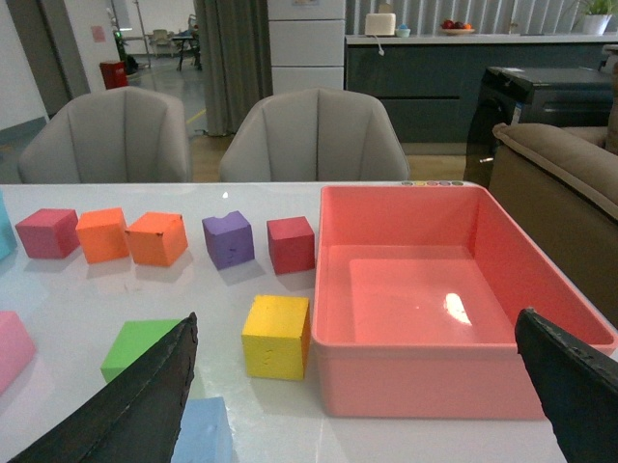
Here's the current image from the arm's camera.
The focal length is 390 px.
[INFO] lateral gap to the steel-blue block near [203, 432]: Left by 8.8 centimeters.
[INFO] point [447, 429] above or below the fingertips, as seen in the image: Below.
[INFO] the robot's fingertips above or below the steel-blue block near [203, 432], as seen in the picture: Above.
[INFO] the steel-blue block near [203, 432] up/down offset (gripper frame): Down by 20.1 centimeters.
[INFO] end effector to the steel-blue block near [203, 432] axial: 9.8 centimeters.
